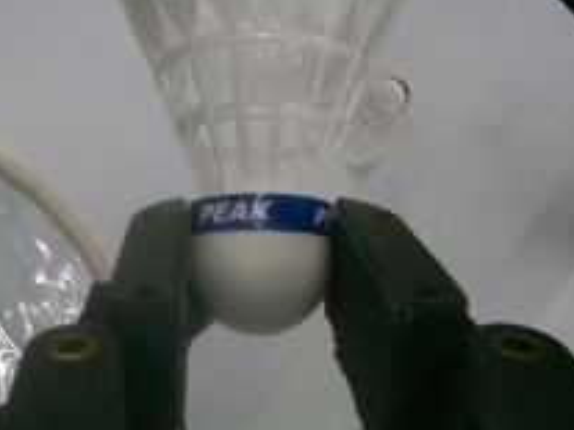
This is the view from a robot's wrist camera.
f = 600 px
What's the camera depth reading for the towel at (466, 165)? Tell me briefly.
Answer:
I'd need a view that shows the towel, and this one doesn't.
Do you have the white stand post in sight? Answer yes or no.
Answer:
No.
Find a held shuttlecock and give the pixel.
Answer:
(267, 90)
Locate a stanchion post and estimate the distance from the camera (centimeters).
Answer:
I don't see any stanchion post in this image.
